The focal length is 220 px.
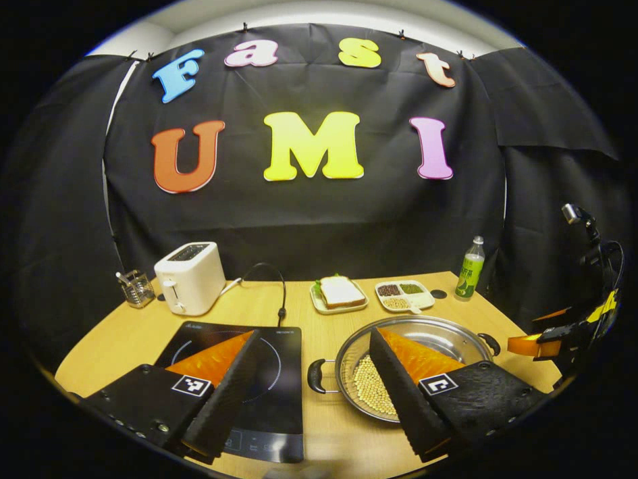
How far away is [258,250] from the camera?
717 mm

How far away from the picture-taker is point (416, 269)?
31.05 inches

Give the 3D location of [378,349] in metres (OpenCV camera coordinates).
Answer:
(0.040, 0.083, 0.123)

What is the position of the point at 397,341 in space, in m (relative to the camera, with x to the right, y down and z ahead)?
(0.053, 0.077, 0.122)

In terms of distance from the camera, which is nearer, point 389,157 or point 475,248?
point 475,248

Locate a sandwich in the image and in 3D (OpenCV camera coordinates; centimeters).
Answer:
(340, 294), at (5.5, 15.7, 52.9)

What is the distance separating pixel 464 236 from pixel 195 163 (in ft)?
3.568

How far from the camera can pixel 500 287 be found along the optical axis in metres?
0.679

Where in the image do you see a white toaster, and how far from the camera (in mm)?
(190, 278), 428 mm

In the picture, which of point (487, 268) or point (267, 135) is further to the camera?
point (487, 268)

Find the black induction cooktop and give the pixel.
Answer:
(277, 374)

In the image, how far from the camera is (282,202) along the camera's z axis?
696 mm

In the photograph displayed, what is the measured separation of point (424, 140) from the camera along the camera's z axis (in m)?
0.664

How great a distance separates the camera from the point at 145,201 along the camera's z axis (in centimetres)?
61.3

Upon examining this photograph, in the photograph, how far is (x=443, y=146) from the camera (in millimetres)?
667

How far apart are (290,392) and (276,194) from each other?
0.627 m

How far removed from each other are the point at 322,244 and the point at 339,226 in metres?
0.091

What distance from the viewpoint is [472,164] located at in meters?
0.682

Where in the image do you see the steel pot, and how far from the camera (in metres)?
(429, 333), 0.319 metres

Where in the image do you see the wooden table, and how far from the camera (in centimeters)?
(328, 319), 47.7 centimeters

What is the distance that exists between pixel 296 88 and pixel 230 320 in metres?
0.875

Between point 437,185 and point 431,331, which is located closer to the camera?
point 431,331
